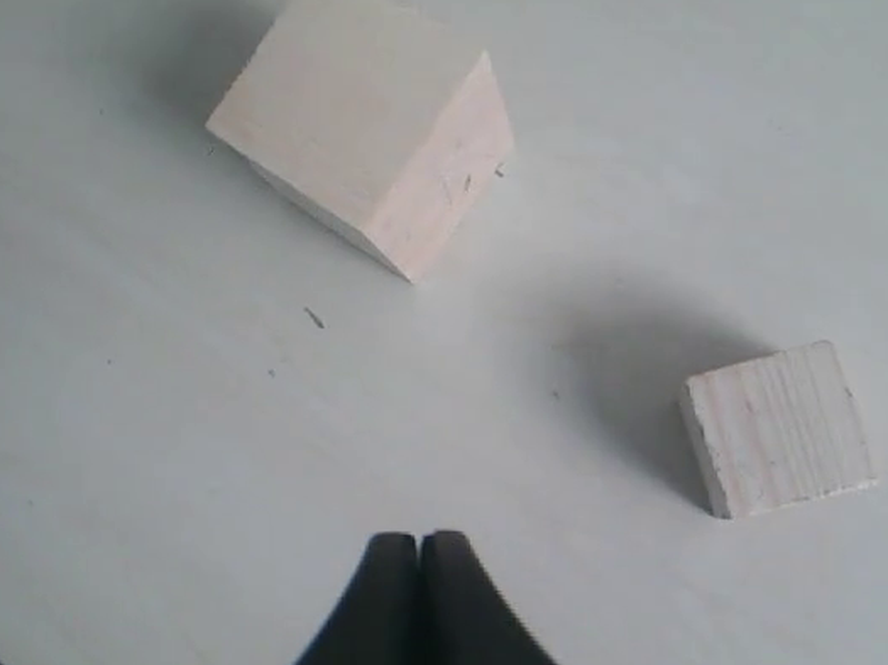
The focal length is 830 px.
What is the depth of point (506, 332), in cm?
36.4
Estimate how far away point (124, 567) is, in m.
0.396
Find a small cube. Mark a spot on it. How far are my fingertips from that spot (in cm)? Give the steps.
Where the fingertips would meet: at (419, 597), depth ≈ 12.0 cm
Small cube: at (773, 422), depth ≈ 28.3 cm
Forward = object depth - fingertip depth = 28.3 - 12.0 = 16.3 cm
Right of the fingertips ≈ 12.2 cm
Down from the fingertips ≈ -1.4 cm
Distance = √(forward² + right² + down²) = √(16.3² + 12.2² + (-1.4)²) = 20.4 cm
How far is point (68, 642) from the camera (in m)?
0.398
